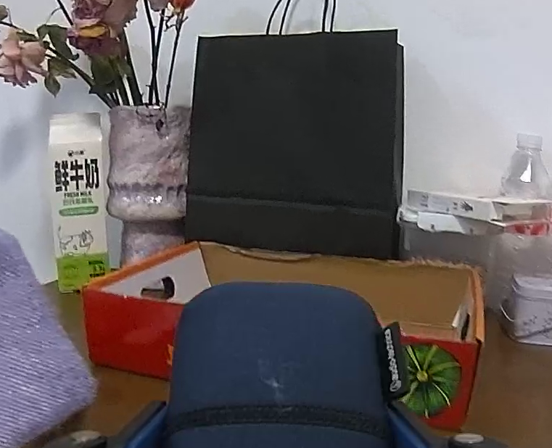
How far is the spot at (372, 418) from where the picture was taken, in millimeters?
Approximately 121 mm.
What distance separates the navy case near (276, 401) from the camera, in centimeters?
Approximately 12.0 cm.
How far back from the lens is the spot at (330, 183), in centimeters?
Approximately 59.9 cm.
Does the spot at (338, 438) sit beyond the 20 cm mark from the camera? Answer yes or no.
No.
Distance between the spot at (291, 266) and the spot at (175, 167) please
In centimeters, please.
Approximately 19.3 cm.
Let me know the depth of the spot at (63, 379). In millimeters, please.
Approximately 213 mm.
